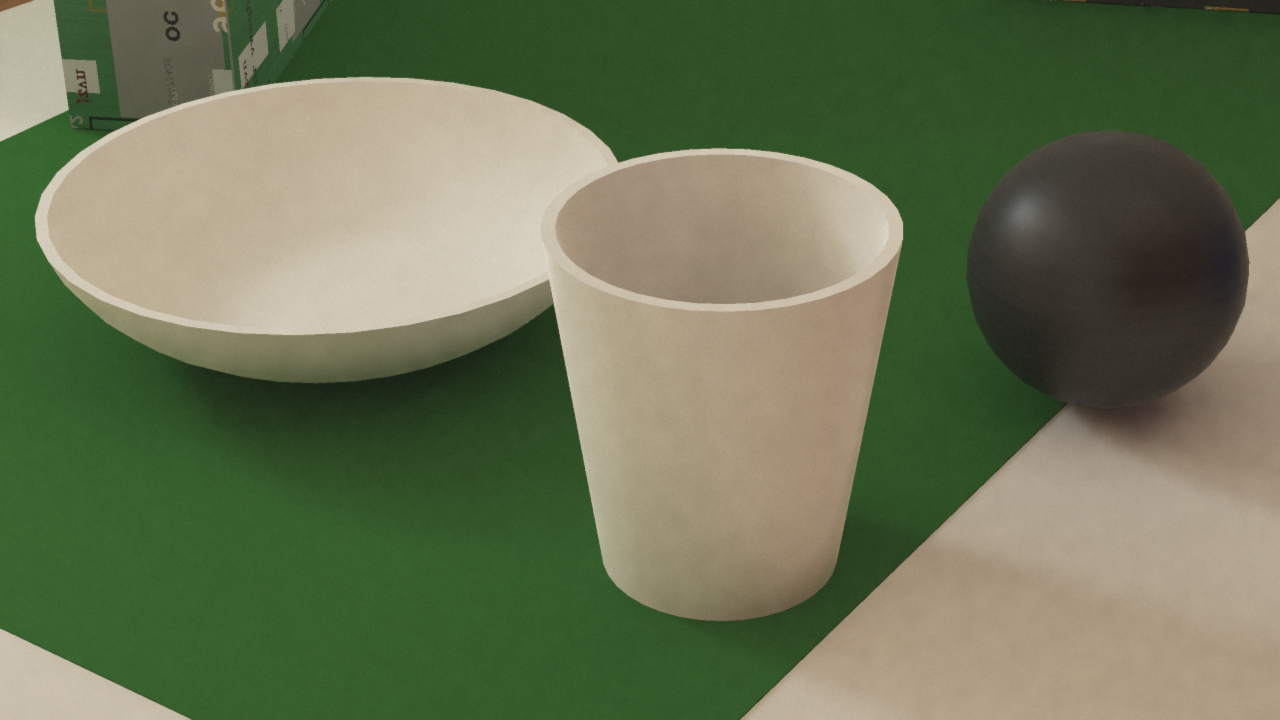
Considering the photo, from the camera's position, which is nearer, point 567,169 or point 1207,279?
point 1207,279

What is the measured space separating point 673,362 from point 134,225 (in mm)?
226

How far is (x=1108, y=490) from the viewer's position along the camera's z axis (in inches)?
22.02

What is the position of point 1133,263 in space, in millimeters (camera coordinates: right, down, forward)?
(112, -22, 548)

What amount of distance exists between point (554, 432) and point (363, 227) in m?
0.118

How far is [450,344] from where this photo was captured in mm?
574

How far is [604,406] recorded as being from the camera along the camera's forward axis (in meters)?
0.494

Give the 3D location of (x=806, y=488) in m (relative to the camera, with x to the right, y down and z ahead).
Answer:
(0.034, 0.027, 0.500)

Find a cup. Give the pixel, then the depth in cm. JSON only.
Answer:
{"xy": [721, 388], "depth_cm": 47.7}

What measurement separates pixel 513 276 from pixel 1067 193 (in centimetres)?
15.7

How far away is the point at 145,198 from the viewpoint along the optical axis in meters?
0.655

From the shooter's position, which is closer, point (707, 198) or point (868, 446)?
point (707, 198)

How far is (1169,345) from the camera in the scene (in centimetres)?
55.5

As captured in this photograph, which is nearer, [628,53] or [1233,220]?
[1233,220]

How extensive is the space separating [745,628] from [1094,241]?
0.401 feet

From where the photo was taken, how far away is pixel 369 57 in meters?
0.788

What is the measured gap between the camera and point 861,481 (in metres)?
0.563

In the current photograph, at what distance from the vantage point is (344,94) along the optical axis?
0.684 m

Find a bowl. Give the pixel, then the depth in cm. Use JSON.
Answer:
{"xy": [318, 225], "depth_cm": 67.1}
